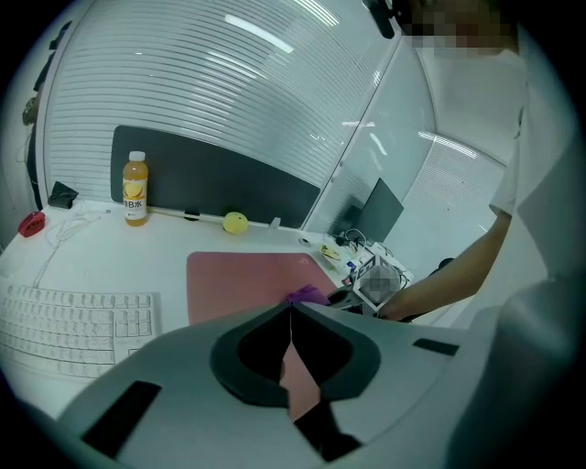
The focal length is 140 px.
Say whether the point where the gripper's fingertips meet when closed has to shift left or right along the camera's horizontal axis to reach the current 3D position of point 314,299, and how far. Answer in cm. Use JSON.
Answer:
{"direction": "right", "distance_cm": 4.7}

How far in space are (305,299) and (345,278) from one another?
0.978ft

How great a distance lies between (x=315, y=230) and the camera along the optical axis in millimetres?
836

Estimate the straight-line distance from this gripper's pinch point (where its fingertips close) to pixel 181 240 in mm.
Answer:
374

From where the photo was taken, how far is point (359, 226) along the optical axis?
779 millimetres

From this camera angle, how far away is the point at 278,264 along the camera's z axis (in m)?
0.433

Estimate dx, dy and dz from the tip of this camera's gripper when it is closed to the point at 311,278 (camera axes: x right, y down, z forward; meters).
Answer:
(0.060, 0.091, 0.334)

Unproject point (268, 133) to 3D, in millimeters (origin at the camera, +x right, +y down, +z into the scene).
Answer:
(-78, -356, 416)

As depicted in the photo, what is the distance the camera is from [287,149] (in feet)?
1.593

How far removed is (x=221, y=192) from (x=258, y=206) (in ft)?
0.503

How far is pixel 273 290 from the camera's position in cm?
33.5

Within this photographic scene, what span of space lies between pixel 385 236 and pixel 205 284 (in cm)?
129.1

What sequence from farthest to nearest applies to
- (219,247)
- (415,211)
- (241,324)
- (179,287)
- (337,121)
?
(415,211) → (337,121) → (219,247) → (179,287) → (241,324)

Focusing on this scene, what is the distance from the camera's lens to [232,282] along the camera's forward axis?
0.979ft

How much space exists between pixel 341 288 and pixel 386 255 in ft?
4.150

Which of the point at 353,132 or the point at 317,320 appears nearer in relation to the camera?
the point at 317,320

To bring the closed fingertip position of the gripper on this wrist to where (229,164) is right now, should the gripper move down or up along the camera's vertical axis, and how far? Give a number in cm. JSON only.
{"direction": "up", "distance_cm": 27.7}

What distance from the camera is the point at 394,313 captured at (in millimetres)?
219

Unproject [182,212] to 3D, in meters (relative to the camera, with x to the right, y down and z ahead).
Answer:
(-0.360, -0.074, 0.389)

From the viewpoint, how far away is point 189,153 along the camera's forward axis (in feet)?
1.014

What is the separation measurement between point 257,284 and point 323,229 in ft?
2.096

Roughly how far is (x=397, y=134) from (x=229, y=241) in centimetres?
122.3

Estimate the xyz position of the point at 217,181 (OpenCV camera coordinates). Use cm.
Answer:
(-23.9, -17.4, 40.2)

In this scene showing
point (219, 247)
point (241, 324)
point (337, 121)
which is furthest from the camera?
point (337, 121)

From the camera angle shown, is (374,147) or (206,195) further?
(374,147)

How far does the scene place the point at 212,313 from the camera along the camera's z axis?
21.8 centimetres

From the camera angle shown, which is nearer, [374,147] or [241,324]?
[241,324]
